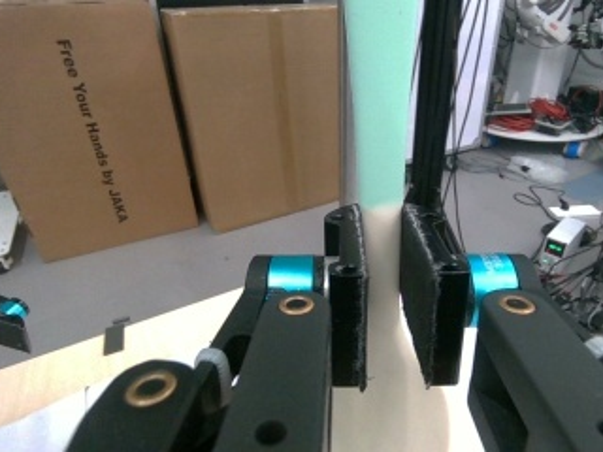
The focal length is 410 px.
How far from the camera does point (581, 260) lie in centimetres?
146.8

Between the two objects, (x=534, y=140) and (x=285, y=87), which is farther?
(x=534, y=140)

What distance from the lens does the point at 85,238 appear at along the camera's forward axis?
1.780 m

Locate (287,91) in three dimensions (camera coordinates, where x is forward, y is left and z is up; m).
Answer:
(1.715, 0.055, 0.561)

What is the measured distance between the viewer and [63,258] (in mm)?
1789

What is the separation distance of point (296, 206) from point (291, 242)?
0.825 feet

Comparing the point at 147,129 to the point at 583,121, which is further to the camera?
the point at 583,121

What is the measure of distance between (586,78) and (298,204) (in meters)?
2.377

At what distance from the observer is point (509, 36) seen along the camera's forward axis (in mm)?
2464

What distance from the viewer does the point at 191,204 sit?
190.5 centimetres

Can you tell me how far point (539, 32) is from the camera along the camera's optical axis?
2.250 metres

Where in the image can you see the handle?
[377, 104]

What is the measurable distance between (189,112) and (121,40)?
322 millimetres

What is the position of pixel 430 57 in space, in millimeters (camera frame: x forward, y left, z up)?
(1176, -382, 499)

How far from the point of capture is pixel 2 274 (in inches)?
69.07

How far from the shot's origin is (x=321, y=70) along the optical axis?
173.1 cm

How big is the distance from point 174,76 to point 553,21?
2070mm
